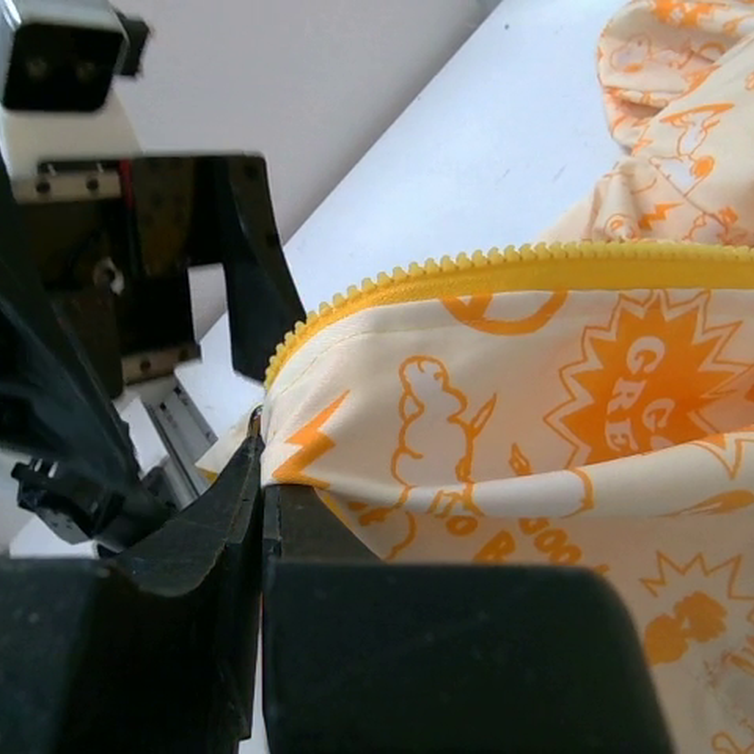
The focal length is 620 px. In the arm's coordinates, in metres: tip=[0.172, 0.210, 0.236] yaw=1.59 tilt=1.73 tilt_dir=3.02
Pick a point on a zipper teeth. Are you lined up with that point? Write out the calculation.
Zipper teeth: at (581, 250)
Going straight down, the gripper lands at: (632, 741)
Error right in the image ≈ 0.081 m (as if seen from straight overhead; perspective puts the point's pixel left of the landing spot)
Error up in the image ≈ 0.007 m
Image right, in the arm's axes = (cos(yaw), sin(yaw)) = (cos(1.59), sin(1.59)) = (-0.019, 1.000)
Image up, in the arm's axes = (-sin(yaw), cos(yaw)) = (-1.000, -0.019)
Move = error right * image right + error up * image up = 0.081 * (-0.019, 1.000) + 0.007 * (-1.000, -0.019) = (-0.009, 0.081) m
New position = tip + move = (0.172, 0.210) + (-0.009, 0.081) = (0.163, 0.291) m
Distance to move = sqrt((-0.009)^2 + 0.081^2) = 0.081 m
Lined up (within 0.02 m)? 0.081 >= 0.02, so no
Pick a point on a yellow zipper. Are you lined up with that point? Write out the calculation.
Yellow zipper: at (630, 266)
Going straight down, the gripper lands at: (632, 741)
Error right in the image ≈ 0.086 m
Error up in the image ≈ 0.005 m
Image right, in the arm's axes = (cos(yaw), sin(yaw)) = (cos(1.59), sin(1.59)) = (-0.019, 1.000)
Image up, in the arm's axes = (-sin(yaw), cos(yaw)) = (-1.000, -0.019)
Move = error right * image right + error up * image up = 0.086 * (-0.019, 1.000) + 0.005 * (-1.000, -0.019) = (-0.007, 0.086) m
New position = tip + move = (0.172, 0.210) + (-0.007, 0.086) = (0.165, 0.296) m
Distance to move = sqrt((-0.007)^2 + 0.086^2) = 0.086 m
Lined up (within 0.02 m)? 0.086 >= 0.02, so no
